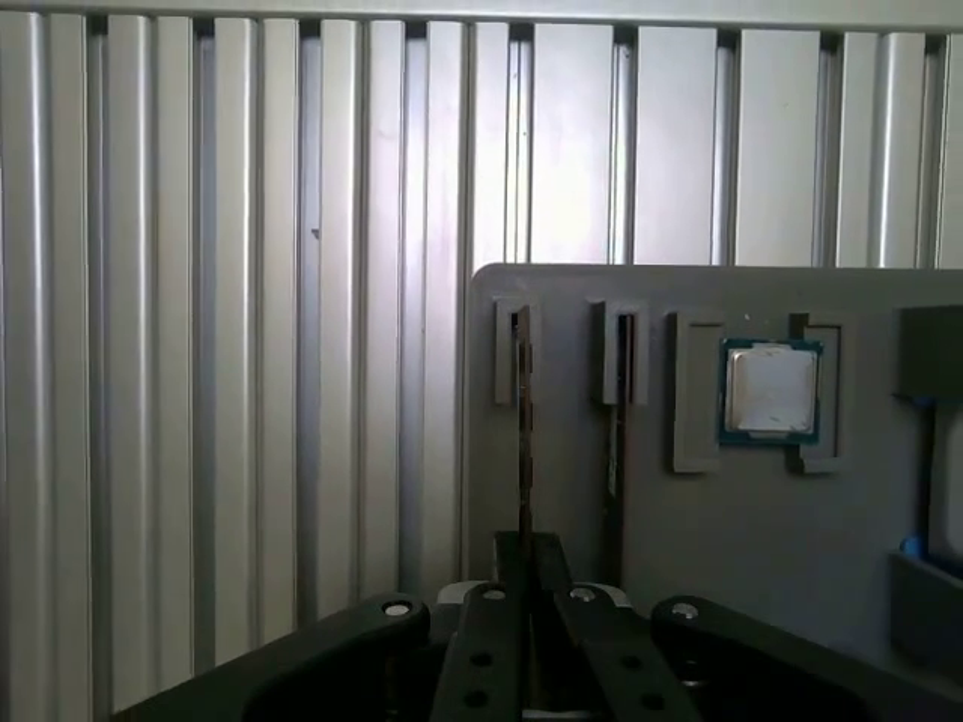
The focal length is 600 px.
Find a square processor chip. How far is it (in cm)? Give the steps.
Position in the image: (771, 376)
Endpoints: (768, 442), (772, 340)
Size in pixels = sqrt((772 - 768)^2 + (442 - 340)^2) = 102 px
Real size ≈ 3.7 cm
Depth = focal length * real size / size in pixels = 600 * 3.7 / 102 = 21.8 cm
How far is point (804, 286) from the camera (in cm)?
22.1
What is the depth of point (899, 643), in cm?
22.1
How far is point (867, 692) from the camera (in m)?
0.078
